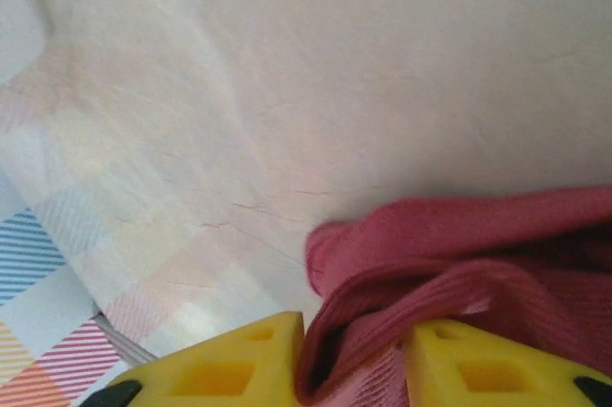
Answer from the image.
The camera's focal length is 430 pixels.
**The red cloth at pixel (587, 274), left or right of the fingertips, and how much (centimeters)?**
Right 4.9 cm

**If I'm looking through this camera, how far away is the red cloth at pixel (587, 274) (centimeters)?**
9.0 cm

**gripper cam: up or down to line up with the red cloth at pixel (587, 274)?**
Up

